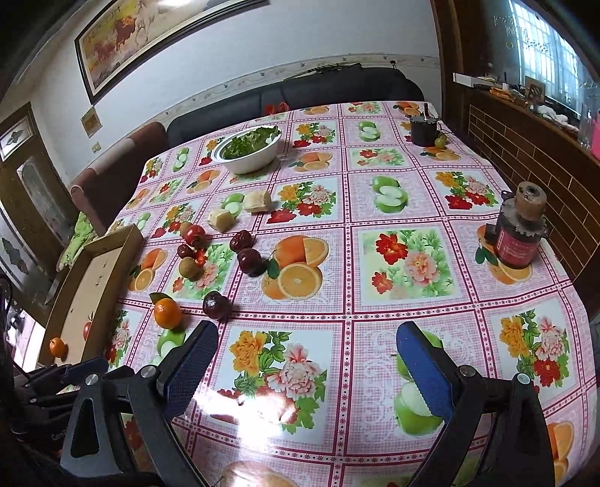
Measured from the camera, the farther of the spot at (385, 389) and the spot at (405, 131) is the spot at (405, 131).
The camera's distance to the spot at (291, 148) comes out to 46 cm.
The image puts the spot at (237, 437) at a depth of 14 cm.
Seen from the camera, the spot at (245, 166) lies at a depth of 39 cm.
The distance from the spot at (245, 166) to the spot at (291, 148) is 12 cm.
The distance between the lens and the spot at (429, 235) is 23 cm.
